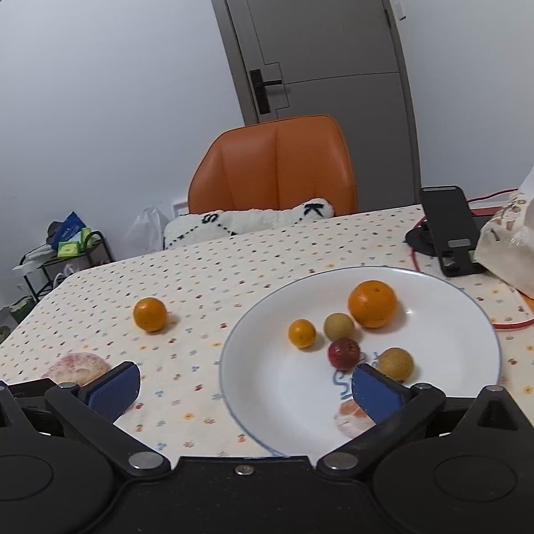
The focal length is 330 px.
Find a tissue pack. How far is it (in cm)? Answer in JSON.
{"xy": [519, 248], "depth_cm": 23.9}
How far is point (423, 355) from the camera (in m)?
0.229
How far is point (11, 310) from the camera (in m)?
1.857
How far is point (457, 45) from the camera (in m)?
0.763
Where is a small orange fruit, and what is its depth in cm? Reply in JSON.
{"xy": [301, 333], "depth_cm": 26.7}
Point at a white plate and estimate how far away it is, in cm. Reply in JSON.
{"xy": [452, 383], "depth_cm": 19.1}
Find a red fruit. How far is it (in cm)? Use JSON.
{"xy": [344, 353], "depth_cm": 23.4}
